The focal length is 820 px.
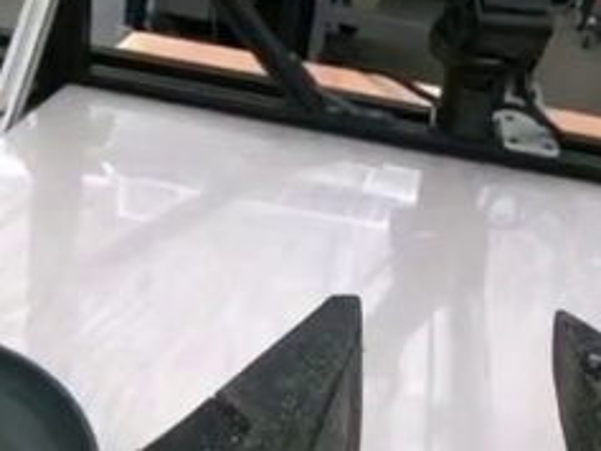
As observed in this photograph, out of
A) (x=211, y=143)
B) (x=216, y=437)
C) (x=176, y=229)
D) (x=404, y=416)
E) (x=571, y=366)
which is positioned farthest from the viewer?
(x=211, y=143)

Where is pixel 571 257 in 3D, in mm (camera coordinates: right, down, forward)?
(197, 23, 582)

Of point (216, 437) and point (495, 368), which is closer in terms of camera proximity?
point (216, 437)

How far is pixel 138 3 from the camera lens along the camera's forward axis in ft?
9.315

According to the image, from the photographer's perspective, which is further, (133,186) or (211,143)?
(211,143)

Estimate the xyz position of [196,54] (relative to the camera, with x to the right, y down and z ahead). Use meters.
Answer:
(-0.099, -0.167, 0.801)

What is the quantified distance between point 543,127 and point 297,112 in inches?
8.66

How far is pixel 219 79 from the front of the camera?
2.477 ft

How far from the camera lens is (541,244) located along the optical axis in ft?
1.939

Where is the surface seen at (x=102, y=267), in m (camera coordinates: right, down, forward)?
(-0.116, 0.024, 0.498)

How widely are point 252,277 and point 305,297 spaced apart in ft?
0.120

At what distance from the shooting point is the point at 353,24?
111.07 inches

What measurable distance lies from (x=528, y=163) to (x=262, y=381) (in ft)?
2.150

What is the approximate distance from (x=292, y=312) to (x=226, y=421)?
1.360ft

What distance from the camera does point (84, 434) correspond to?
34.7 cm

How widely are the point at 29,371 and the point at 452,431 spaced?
204mm

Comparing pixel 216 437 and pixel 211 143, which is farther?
pixel 211 143

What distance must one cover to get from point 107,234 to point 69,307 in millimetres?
78

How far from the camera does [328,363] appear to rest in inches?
3.34

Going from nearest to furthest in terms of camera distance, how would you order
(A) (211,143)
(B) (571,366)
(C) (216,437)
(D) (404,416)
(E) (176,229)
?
(C) (216,437) < (B) (571,366) < (D) (404,416) < (E) (176,229) < (A) (211,143)

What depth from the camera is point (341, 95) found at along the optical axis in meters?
0.762

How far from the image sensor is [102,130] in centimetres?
65.7

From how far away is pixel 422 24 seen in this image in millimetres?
2790
